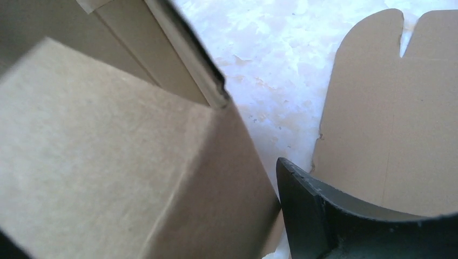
Along the direction of approach, how far does the cardboard at (385, 158) lie ahead of the tips?
Answer:
Around 3.0 cm forward.
Sideways, where's the cardboard at (385, 158) compared to the fingertips?
Answer:
Maybe 13.9 cm to the right.
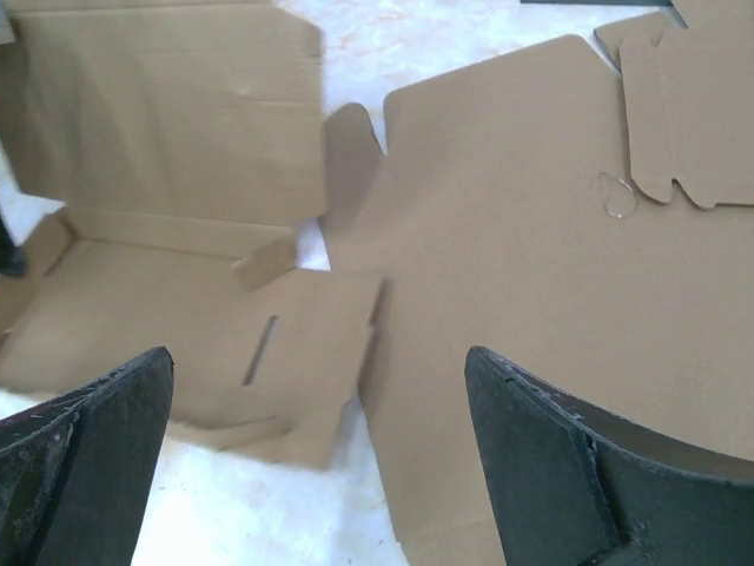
Along the direction of approach, how far does the cardboard at (660, 309) lie ahead of the tips?
Answer:
Around 9.5 cm forward.
Sideways, where's the cardboard at (660, 309) compared to the fingertips?
Answer:
Maybe 19.2 cm to the right.
